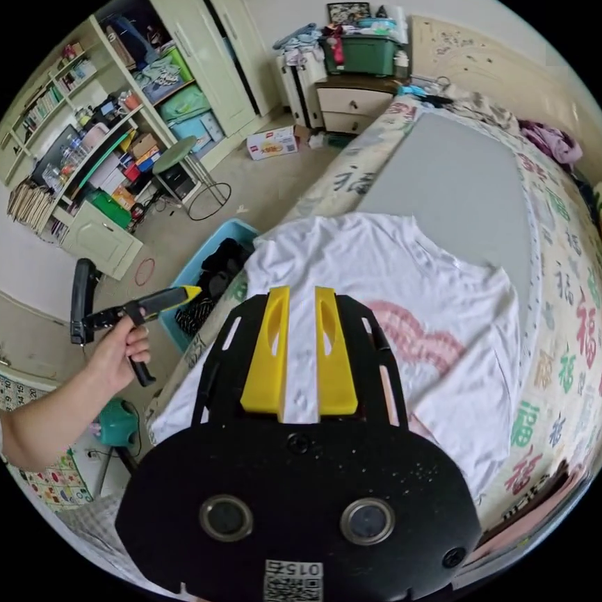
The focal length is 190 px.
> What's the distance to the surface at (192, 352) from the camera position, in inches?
20.6 inches
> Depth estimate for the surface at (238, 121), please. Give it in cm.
172.8 centimeters
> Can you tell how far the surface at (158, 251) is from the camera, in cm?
168.4 centimeters
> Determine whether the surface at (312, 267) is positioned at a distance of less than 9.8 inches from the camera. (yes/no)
No
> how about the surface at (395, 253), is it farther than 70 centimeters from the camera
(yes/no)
No
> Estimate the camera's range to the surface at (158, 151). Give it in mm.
1337 millimeters
